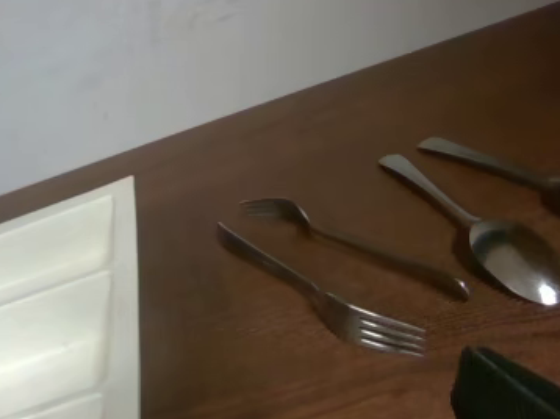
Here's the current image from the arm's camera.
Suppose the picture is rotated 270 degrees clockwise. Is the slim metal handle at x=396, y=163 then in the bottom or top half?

top

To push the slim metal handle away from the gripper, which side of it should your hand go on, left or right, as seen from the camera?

left

